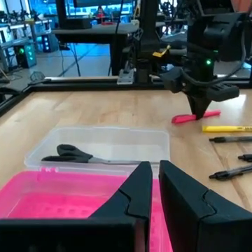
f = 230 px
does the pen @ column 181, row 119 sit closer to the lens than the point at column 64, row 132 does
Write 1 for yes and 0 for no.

0

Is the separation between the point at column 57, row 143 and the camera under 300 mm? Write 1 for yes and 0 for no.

0

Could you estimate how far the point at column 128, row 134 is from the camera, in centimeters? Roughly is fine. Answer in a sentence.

From where the picture was taken, the point at column 128, row 134 is about 42 cm away.

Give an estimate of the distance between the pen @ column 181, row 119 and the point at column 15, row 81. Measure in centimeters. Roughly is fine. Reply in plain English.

Straight-line distance, the pen @ column 181, row 119 to the point at column 15, row 81: 364 cm.

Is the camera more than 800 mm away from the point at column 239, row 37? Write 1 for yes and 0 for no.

0

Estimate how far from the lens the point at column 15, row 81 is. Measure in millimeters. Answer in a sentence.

The point at column 15, row 81 lies at roughly 3571 mm from the camera.

